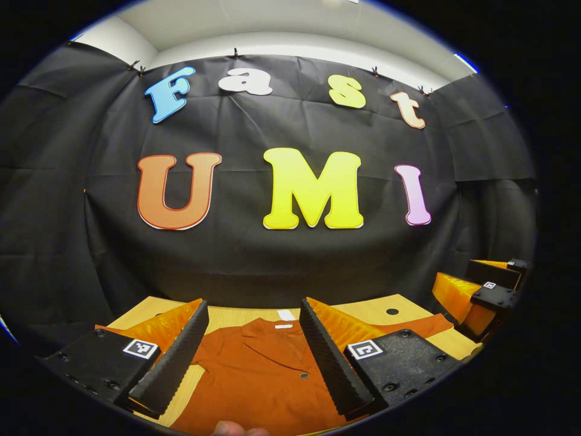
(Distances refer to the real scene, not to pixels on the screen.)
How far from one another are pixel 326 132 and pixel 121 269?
1.018 meters

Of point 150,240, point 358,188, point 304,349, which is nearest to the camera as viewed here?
point 304,349

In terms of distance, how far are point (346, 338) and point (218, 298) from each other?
65.8cm

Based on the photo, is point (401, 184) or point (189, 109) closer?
point (189, 109)

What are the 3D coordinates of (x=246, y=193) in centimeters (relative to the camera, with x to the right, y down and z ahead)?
(-13.8, -9.0, 60.1)

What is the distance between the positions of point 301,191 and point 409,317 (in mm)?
682

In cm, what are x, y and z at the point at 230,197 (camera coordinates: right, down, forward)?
(-19.0, -7.4, 59.1)

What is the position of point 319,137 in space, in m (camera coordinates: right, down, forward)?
(0.118, -0.335, 0.659)

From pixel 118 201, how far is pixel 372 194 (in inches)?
36.65

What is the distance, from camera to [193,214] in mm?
562

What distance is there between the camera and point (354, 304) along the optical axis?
688 millimetres

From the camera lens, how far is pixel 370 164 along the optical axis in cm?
67.8

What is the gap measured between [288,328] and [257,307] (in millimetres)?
172

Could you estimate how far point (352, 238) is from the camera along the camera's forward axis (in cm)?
64.0

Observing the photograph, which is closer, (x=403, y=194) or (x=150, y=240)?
(x=150, y=240)

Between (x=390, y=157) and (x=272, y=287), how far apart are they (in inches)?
29.03

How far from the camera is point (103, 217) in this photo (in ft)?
1.520

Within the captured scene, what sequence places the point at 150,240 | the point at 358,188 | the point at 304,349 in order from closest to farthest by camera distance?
the point at 304,349 → the point at 150,240 → the point at 358,188

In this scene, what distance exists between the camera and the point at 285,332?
19.48 inches

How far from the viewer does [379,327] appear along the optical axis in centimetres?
50.2

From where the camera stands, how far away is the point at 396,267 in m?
0.699

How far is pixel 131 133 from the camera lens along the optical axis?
0.505 m
